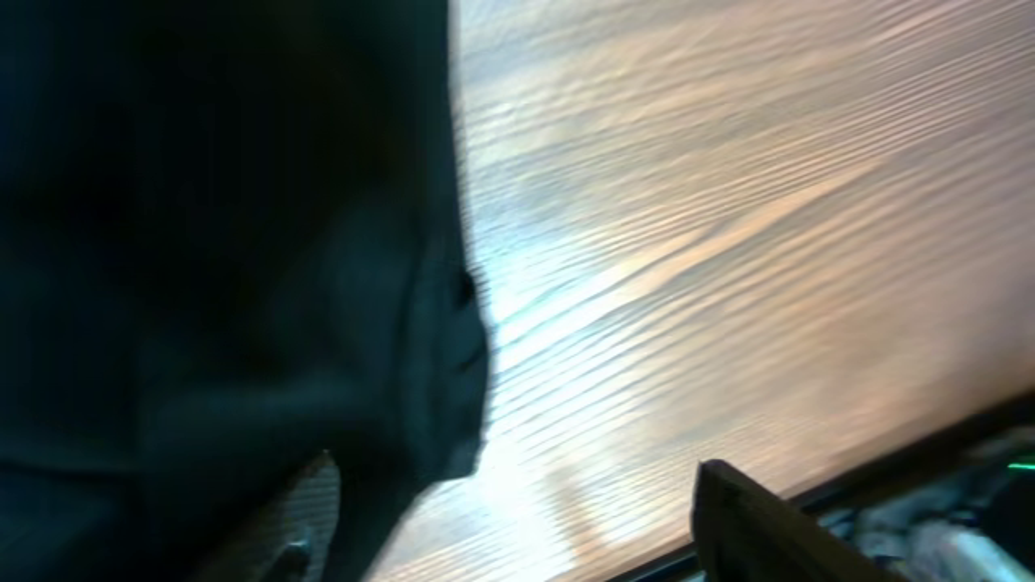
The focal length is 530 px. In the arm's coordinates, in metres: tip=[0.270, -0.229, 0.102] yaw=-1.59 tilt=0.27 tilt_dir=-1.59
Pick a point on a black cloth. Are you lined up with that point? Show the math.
Black cloth: pixel (243, 330)
Where the gripper would land: (438, 262)
Offset right in the image ≈ -0.062 m
Offset up in the image ≈ -0.009 m
Image right, in the arm's axes = (cos(yaw), sin(yaw)) = (cos(-1.59), sin(-1.59)) = (-0.019, -1.000)
Image up, in the arm's axes = (-sin(yaw), cos(yaw)) = (1.000, -0.019)
Move = offset right · image right + offset up · image up = -0.062 · (-0.019, -1.000) + (-0.009) · (1.000, -0.019) = (-0.008, 0.062) m
Goal = tip + move = (0.270, -0.229) + (-0.008, 0.062) = (0.262, -0.167) m
Length of the move = √((-0.008)² + 0.062²) = 0.063 m
Lined up (within 0.02 m)? 0.063 ≥ 0.02, so no
